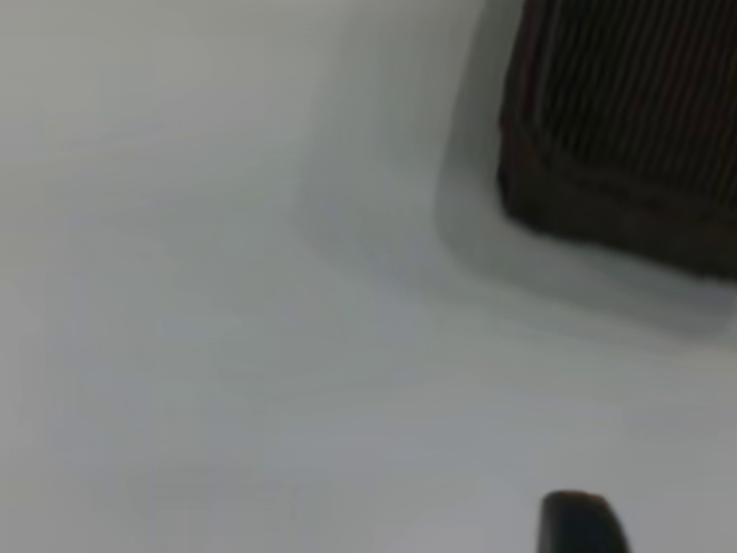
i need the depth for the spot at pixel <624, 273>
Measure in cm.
50.2
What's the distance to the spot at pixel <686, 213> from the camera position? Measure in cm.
40.4
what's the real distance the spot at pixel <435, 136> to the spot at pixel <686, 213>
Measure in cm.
14.8
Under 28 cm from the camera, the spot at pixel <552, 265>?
No.
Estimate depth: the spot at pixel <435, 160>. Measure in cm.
51.0
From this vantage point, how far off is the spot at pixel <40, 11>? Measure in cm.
51.3
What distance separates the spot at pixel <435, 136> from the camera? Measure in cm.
51.4
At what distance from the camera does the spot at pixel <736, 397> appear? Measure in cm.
48.8
